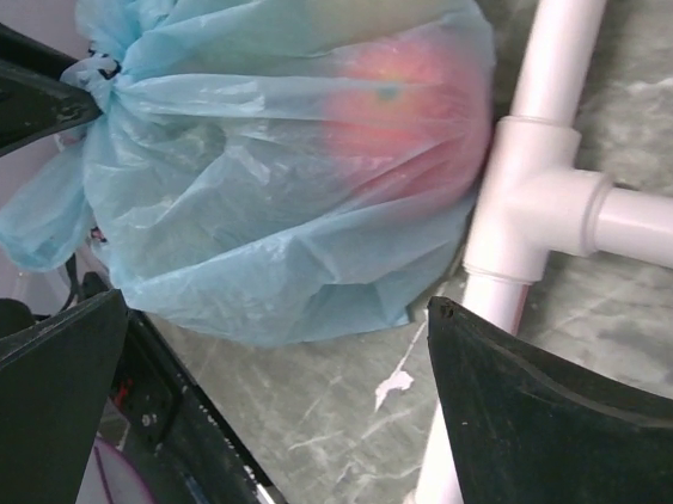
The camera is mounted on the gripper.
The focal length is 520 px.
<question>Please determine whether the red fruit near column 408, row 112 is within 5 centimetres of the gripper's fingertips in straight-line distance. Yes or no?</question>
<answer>no</answer>
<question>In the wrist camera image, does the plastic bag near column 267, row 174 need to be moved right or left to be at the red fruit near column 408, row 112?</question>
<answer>right</answer>
